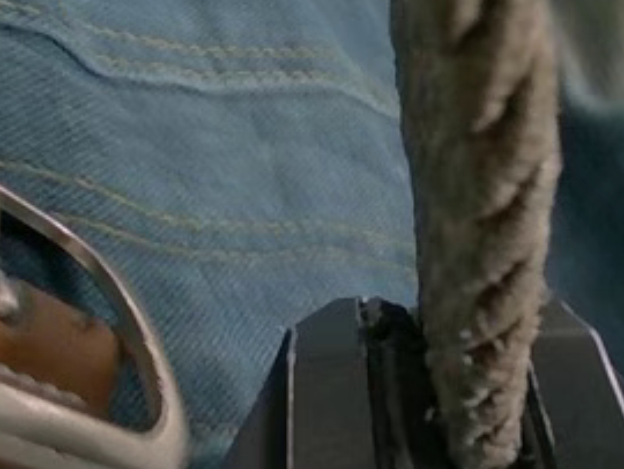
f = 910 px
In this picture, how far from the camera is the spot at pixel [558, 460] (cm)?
About 6.3 cm.
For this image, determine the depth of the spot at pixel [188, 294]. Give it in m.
About 0.148 m.
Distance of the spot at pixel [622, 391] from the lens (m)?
About 0.070 m.
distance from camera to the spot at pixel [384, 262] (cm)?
About 20.3 cm.
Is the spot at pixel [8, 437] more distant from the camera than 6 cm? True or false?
True.
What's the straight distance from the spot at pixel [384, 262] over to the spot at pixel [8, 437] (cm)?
About 12.5 cm.
